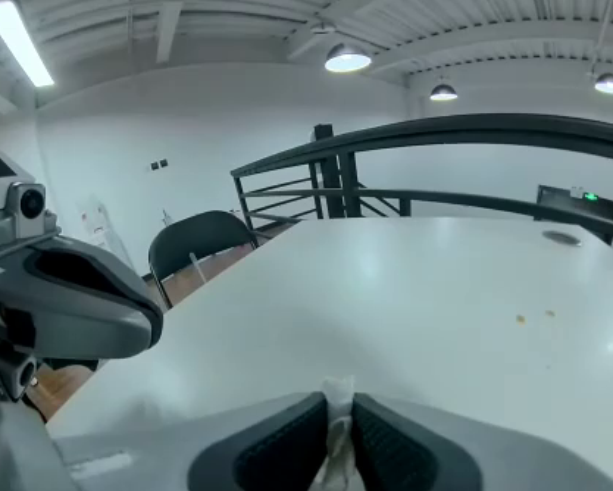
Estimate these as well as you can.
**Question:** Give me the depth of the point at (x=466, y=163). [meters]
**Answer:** The distance between the lens and the point at (x=466, y=163) is 4.205 m.

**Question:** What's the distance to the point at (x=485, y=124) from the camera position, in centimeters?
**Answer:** The point at (x=485, y=124) appears at a camera distance of 42.3 cm.

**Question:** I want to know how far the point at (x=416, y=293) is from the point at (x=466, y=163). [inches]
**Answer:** The direct distance between the point at (x=416, y=293) and the point at (x=466, y=163) works out to 220.8 in.

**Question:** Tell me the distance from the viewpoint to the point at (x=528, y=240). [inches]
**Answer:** The point at (x=528, y=240) appears at a camera distance of 9.2 in.

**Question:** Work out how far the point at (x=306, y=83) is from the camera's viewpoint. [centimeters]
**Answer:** The depth of the point at (x=306, y=83) is 351.7 cm.

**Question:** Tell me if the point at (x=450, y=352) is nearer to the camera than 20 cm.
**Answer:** yes

